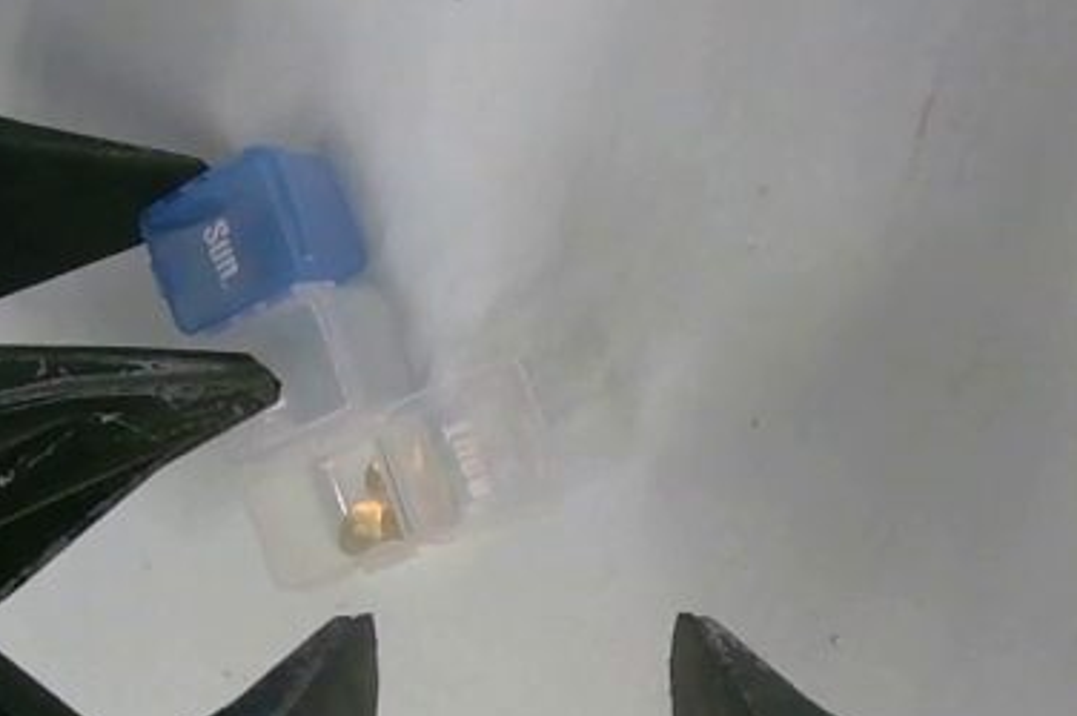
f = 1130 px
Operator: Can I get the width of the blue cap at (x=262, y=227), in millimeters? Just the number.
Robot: 28
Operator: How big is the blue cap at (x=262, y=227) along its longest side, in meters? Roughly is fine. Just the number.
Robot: 0.04
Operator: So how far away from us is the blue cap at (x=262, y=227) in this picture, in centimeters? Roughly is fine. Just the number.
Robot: 22
